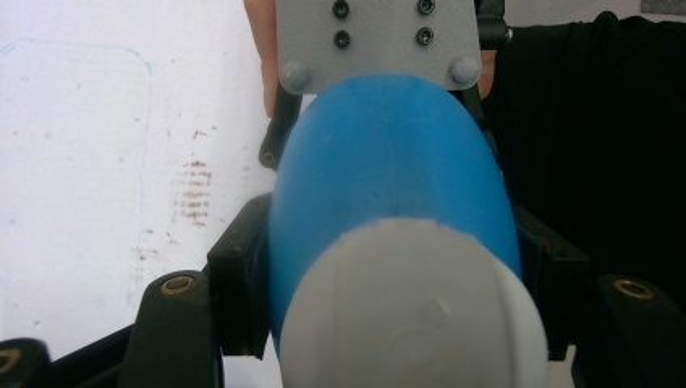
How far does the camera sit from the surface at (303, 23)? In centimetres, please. Roughly 10.2 centimetres.
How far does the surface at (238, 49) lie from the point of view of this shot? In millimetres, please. Roughly 381 millimetres from the viewpoint.
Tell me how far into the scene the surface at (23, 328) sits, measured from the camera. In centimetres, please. The surface at (23, 328) sits about 40.6 centimetres away.
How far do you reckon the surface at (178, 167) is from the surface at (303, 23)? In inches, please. I get 13.2 inches.
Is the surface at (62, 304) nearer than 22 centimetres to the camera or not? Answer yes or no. no
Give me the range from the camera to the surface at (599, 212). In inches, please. 15.6 inches or so.
